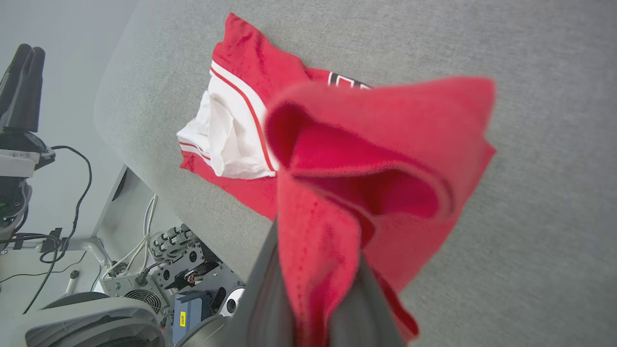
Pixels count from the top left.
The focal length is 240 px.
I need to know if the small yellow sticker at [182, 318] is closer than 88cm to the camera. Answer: yes
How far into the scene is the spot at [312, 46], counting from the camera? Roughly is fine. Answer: 24cm
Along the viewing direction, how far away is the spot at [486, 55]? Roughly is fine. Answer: 17cm
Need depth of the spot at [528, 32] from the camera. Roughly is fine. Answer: 16cm
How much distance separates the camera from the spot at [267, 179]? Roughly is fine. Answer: 24cm
